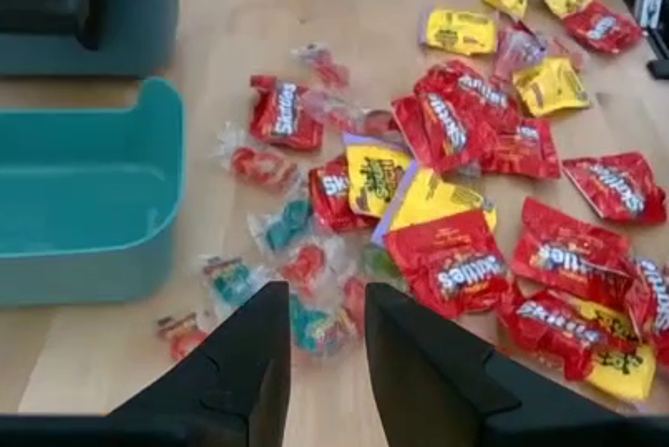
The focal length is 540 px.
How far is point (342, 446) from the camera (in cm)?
29.6
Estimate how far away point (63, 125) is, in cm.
37.9
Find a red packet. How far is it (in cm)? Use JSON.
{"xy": [613, 180], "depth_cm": 43.1}
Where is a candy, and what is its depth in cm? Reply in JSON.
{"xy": [570, 255], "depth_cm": 37.8}
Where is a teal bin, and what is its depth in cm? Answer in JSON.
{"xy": [5, 206], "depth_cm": 38.0}
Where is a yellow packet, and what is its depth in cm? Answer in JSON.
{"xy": [546, 83], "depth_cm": 50.0}
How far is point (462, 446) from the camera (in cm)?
6.5
